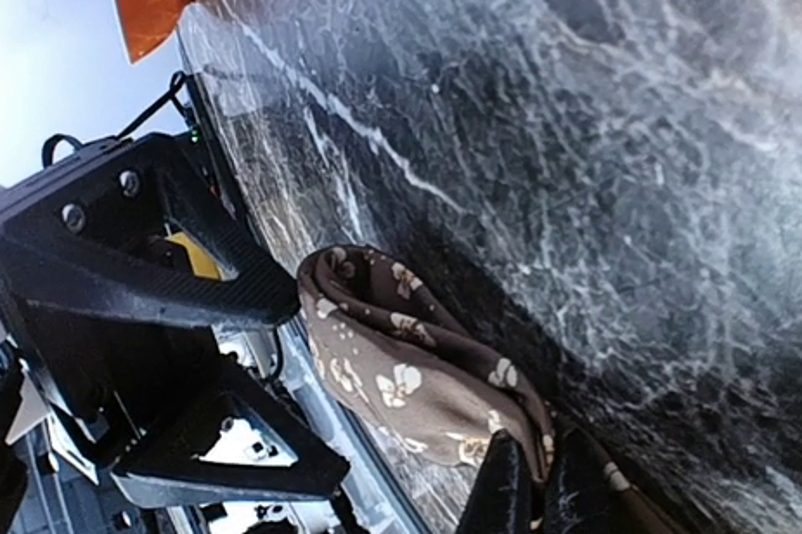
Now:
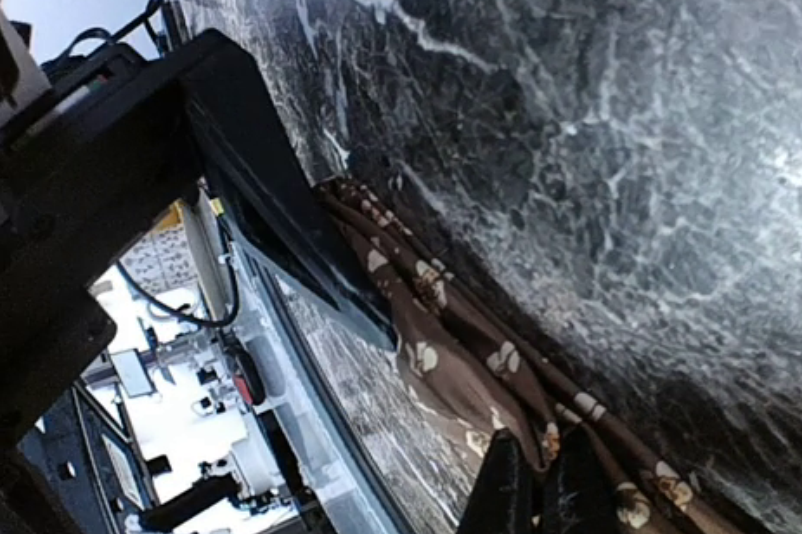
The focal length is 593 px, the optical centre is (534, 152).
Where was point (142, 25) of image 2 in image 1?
[169, 101]
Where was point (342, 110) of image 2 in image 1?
[354, 215]
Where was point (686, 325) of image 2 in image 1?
[626, 424]
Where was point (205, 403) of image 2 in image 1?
[257, 447]
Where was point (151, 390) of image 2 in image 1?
hidden
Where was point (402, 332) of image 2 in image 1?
moved
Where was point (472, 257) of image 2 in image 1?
hidden
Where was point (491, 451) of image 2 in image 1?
on the gripper
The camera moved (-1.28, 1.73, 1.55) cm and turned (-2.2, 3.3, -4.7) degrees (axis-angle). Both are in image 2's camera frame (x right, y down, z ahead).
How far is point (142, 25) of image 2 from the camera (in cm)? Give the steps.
In image 1: (169, 101)
Lens distortion: too large to triangulate
Depth by eye ~ 47.3 cm
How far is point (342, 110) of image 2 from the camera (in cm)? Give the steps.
In image 1: (354, 215)
Lens distortion: small
Corrected for the turn = (354, 215) rotated by (2.2, -3.3, 4.7) degrees = (313, 176)
Shift in y = 176 - 110 = 66 px
Pixels from centre = 176 - 152 = 24 px
Depth = (focal length * move down - pixels from centre * move ahead) / shift = (593 * 1.73 - 24 * 1.55) / 66 = (1025.89 - 37.2) / 66 = 988.69 / 66 = 15.0 cm
